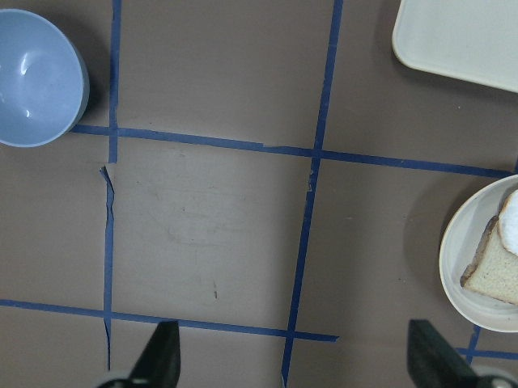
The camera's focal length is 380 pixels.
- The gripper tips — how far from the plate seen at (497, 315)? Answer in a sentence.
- The distance separating the plate seen at (497, 315) from the fingertips is 43.2 cm.
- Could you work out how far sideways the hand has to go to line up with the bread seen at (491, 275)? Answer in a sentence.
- The TCP must translate sideways to align with the bread seen at (491, 275), by 26.3 cm right.
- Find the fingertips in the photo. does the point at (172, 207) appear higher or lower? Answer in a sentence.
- The point at (172, 207) is higher in the photo.
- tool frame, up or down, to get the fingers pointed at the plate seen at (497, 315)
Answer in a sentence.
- In the gripper's frame, pointing straight at the plate seen at (497, 315) requires the gripper to move down.
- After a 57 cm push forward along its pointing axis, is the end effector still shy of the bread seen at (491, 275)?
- No.
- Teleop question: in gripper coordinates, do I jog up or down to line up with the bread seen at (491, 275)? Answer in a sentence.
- In the gripper frame, the vertical direction toward the bread seen at (491, 275) is down.
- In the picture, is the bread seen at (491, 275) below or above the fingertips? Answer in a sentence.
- In the picture, the bread seen at (491, 275) is above the fingertips.
